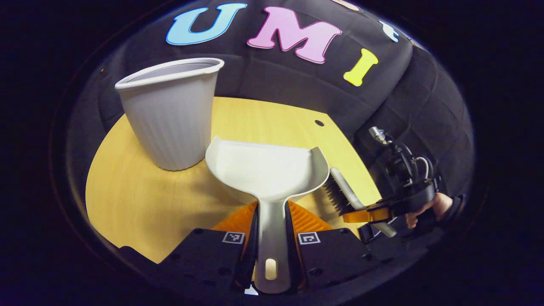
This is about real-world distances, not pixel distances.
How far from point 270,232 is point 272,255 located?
0.025 meters

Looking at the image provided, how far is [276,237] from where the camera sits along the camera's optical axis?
0.096m

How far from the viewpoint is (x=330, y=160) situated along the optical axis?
0.413 metres

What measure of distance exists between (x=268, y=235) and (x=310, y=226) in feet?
0.122

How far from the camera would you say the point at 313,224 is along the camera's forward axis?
0.091 metres

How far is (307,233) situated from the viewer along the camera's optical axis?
0.072 metres

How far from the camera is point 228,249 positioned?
56mm

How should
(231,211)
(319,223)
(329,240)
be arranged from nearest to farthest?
(329,240), (319,223), (231,211)

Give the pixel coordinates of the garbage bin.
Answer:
(170, 114)

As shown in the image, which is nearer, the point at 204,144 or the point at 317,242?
the point at 317,242

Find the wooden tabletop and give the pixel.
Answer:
[140,204]

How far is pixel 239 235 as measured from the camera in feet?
0.235

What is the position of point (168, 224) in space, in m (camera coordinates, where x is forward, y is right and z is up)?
(0.159, -0.185, -0.140)

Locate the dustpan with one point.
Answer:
[265, 170]

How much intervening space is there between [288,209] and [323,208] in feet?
0.655

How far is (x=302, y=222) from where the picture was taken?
95mm

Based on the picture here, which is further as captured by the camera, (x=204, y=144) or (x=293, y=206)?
(x=204, y=144)

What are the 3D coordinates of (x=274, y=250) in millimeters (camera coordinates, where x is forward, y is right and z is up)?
(86, 2, -89)

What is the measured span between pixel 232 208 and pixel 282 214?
0.146 metres

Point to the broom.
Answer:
[342, 195]

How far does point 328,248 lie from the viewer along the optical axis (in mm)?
55
